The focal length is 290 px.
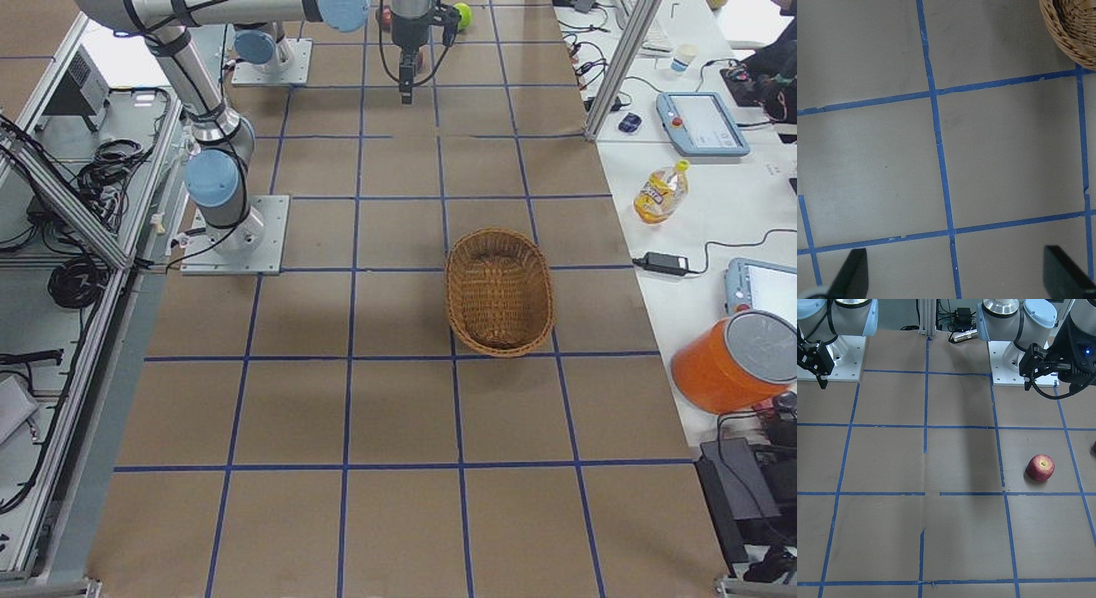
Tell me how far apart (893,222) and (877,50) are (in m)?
0.283

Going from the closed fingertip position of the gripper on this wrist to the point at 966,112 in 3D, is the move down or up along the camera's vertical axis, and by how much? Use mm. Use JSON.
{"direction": "up", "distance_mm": 118}

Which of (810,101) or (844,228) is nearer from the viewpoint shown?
(810,101)

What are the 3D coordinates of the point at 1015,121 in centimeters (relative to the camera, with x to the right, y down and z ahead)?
(11.1, -4.5, 47.6)

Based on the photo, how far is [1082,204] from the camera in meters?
0.508

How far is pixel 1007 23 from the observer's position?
1.479 feet

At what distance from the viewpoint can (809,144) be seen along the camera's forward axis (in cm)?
46.4

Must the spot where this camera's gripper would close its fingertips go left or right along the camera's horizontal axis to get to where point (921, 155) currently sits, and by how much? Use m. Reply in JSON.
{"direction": "left", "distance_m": 0.046}

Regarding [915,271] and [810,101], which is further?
[915,271]

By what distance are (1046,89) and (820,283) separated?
1.675 ft

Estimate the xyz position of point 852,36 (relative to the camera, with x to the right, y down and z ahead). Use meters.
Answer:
(-0.146, -0.175, 0.441)

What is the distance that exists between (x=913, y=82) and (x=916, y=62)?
3.0 cm

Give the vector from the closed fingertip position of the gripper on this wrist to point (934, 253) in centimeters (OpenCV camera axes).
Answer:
(-2.5, 12.4, 34.6)

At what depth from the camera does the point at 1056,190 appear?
501 mm

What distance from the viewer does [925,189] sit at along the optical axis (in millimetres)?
487

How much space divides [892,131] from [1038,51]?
0.263 m

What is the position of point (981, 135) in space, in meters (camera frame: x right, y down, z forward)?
(0.056, -0.023, 0.477)

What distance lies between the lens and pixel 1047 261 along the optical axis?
143 millimetres

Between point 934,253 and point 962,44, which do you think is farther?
point 934,253

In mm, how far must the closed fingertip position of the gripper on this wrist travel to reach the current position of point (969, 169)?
328

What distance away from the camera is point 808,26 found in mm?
435

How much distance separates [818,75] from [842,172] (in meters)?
0.159

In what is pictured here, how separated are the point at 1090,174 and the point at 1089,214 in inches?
2.76

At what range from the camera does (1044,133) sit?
483 mm

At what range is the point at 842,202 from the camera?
1.583 feet
